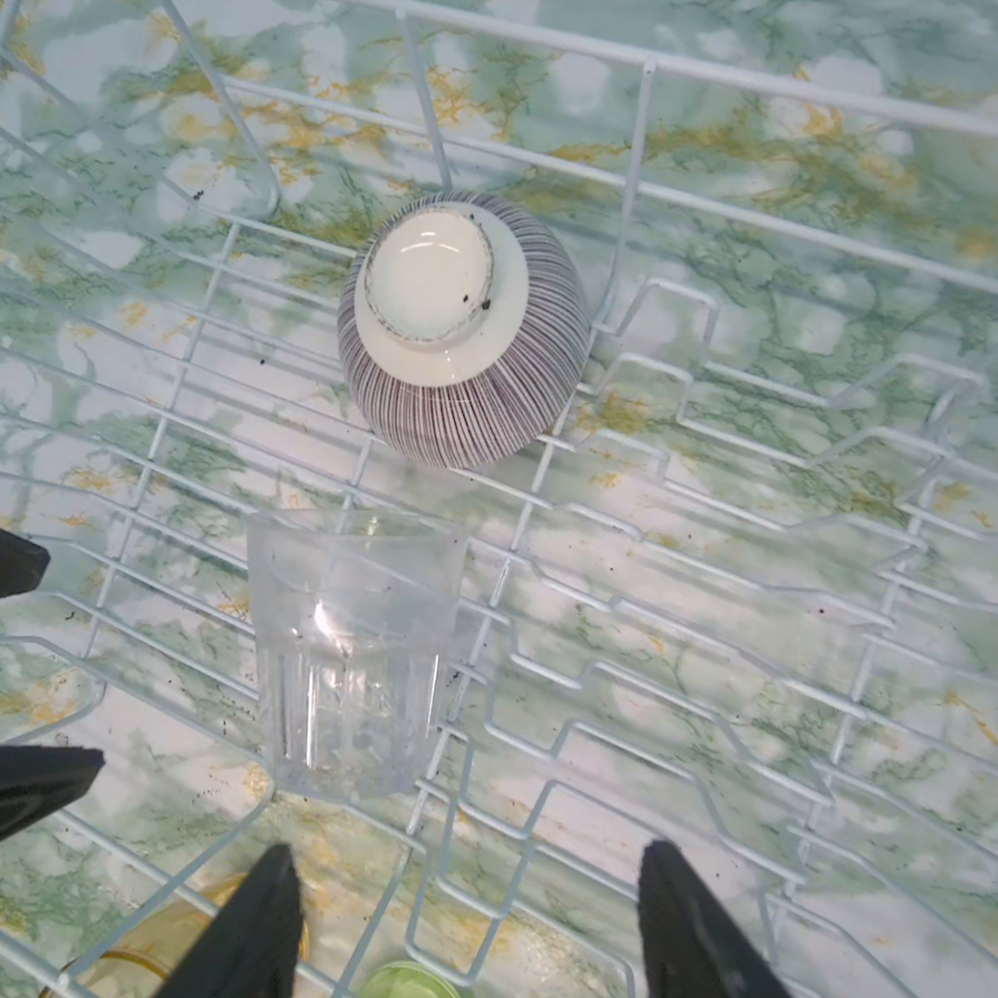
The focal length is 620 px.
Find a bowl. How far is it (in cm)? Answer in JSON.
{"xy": [461, 321], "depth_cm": 22.4}
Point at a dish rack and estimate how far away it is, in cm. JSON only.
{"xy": [797, 716], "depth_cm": 26.8}
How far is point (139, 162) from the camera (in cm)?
35.9
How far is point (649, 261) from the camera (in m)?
0.296
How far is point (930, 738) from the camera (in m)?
0.259
